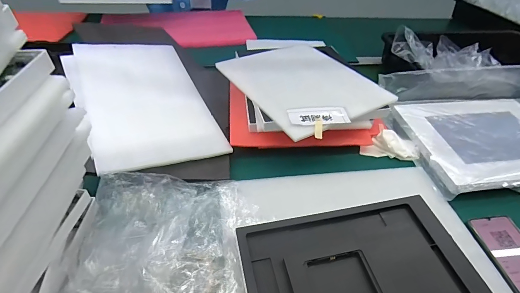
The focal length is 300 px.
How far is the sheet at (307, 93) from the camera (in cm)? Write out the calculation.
Edge pixels: (216, 64), (396, 100)
True size ≈ 37.9 cm
Apparent size = sqrt((396 - 216)^2 + (100 - 64)^2) = 184 px
Distance from the camera = focal length * true size / apparent size = 300 * 37.9 / 184 = 61.8 cm
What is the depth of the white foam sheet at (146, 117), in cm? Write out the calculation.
Edge pixels: (62, 57), (231, 151)
True size ≈ 39.3 cm
Apparent size = sqrt((231 - 62)^2 + (151 - 57)^2) = 193 px
Distance from the camera = focal length * true size / apparent size = 300 * 39.3 / 193 = 61.1 cm
